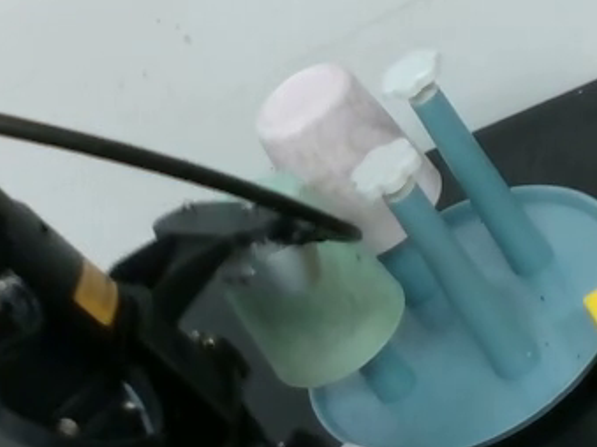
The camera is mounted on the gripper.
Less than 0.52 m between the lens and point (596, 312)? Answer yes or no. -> Yes.
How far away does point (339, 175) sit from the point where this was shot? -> The camera is 46.4 cm from point (339, 175).
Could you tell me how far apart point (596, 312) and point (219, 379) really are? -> 17.0 cm
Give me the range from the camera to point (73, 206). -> Looks like 70.4 cm.
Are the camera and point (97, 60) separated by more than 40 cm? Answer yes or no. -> Yes.
